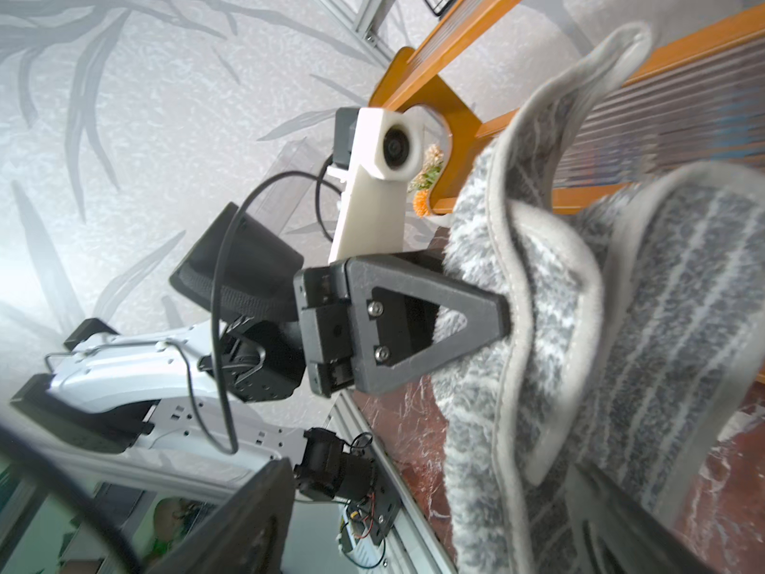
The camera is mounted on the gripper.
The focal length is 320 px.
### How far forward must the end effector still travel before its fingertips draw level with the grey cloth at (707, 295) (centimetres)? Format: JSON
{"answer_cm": 3.0}

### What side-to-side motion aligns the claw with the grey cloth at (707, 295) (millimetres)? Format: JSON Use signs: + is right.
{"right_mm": 89}

